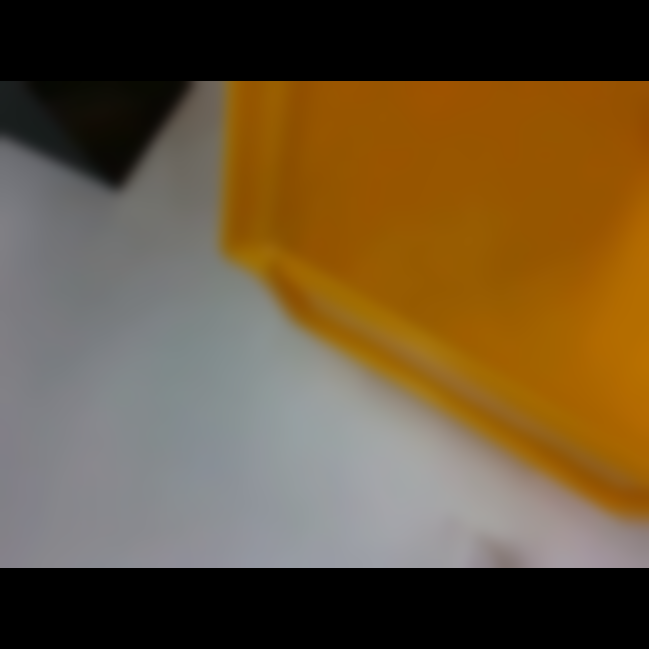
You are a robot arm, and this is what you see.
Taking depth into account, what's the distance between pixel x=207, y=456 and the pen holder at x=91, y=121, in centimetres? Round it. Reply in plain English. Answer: I'd say 12 cm.
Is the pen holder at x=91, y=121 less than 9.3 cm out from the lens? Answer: No
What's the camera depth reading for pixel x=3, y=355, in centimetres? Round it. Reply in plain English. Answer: I'd say 23 cm.
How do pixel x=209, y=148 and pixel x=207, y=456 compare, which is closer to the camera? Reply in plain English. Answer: That would be pixel x=207, y=456.
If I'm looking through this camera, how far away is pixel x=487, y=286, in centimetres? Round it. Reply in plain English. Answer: 21 cm, roughly.
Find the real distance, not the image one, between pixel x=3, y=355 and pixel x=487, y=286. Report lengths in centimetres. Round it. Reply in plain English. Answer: Around 18 cm.
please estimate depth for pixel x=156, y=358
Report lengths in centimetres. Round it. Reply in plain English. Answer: 22 cm or so.
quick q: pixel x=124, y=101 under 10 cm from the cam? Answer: No
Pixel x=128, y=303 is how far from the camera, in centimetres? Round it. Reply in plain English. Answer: I'd estimate 23 cm.
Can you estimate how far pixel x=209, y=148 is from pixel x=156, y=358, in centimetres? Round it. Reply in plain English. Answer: Just about 9 cm.
